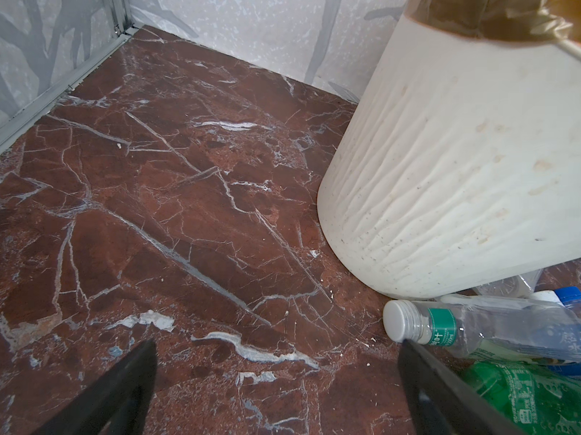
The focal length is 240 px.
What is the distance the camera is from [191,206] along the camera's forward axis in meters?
0.29

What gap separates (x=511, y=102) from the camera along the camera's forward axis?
13.4cm

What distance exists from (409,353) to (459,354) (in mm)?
249

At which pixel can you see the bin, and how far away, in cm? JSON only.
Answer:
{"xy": [458, 169], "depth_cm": 16.7}

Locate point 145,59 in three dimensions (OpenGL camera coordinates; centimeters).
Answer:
(-24.8, 25.0, -39.8)

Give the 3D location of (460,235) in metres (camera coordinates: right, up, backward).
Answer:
(0.128, -0.013, -0.194)

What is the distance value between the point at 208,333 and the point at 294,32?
1.664 feet

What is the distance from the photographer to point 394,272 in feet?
0.86

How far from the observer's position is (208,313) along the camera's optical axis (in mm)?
238

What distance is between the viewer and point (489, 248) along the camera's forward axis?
0.19 meters

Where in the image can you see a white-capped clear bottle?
[476, 331]

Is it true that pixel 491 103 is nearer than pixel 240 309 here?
Yes

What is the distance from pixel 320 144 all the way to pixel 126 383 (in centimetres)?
39.8

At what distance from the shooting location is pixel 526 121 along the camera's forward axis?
0.438 ft

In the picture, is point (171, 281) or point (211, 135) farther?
point (211, 135)

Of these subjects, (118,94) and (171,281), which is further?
(118,94)

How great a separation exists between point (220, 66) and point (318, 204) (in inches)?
12.61

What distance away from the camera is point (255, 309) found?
0.25 metres

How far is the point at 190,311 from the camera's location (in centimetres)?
23.3
